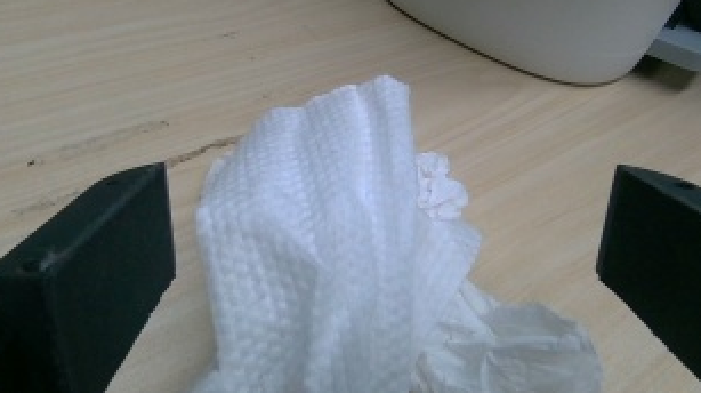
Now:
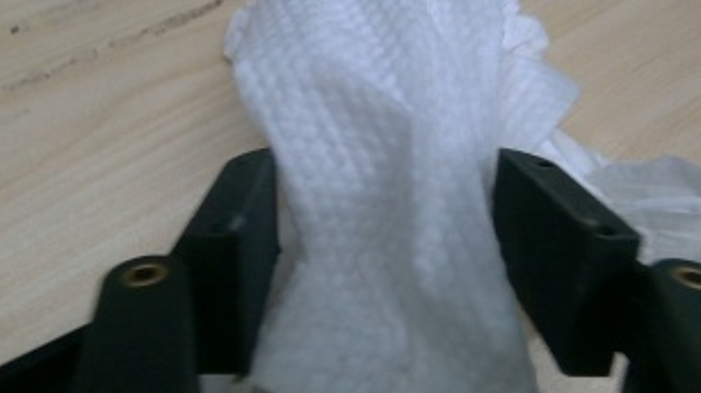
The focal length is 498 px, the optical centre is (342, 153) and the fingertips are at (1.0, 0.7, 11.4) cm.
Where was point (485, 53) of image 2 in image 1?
[403, 220]
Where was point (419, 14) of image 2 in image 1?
[341, 189]
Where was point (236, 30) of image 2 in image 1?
[213, 176]
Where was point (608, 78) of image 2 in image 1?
[518, 232]
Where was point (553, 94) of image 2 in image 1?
[462, 251]
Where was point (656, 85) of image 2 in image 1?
[558, 240]
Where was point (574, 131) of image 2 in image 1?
[483, 278]
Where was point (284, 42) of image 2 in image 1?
[237, 197]
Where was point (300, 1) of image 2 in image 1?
[257, 166]
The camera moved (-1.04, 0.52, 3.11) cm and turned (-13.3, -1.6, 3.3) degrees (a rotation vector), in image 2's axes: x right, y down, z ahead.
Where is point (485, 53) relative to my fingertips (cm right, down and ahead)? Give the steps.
In image 1: (403, 220)
Lens distortion: small
Without the rotation = (403, 220) rotated by (13.3, 1.6, -3.3) degrees = (417, 100)
Parallax in x = 417 − 485 = -68 px
Pixels from centre = 417 − 342 = 75 px
Depth = (focal length × move right − pixels from centre × move ahead) / parallax = (498 × (-1.04) − 75 × 3.11) / (-68) = (-517.92 − 233.25) / (-68) = -751.17 / (-68) = 11.0 cm
Right of the camera = (x − centre x) × depth / focal length = (485 − 342) × 11.0 / 498 = 3.2 cm
Down from the camera = (y − centre y) × depth / focal length = (53 − 153) × 11.0 / 498 = -2.2 cm
Offset = (right, down, depth) − fingertips = (3.2, -2.2, 11.0) − (1.0, 0.7, 11.4) = (2.2, -2.9, -0.4) cm
Between the fingers? no
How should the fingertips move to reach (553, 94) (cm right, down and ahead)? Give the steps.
In image 1: (462, 251)
Lens distortion: small
Without the rotation = (462, 251) rotated by (13.3, 1.6, -3.3) degrees = (477, 127)
Parallax in x = 477 − 553 = -76 px
Pixels from centre = 477 − 342 = 135 px
Depth = (focal length × move right − pixels from centre × move ahead) / parallax = (498 × (-1.04) − 135 × 3.11) / (-76) = (-517.92 − 419.85) / (-76) = -937.77 / (-76) = 12.3 cm
Right of the camera = (x − centre x) × depth / focal length = (553 − 342) × 12.3 / 498 = 5.2 cm
Down from the camera = (y − centre y) × depth / focal length = (94 − 153) × 12.3 / 498 = -1.5 cm
Offset = (right, down, depth) − fingertips = (5.2, -1.5, 12.3) − (1.0, 0.7, 11.4) = (4.2, -2.2, 0.9) cm
Between the fingers? no
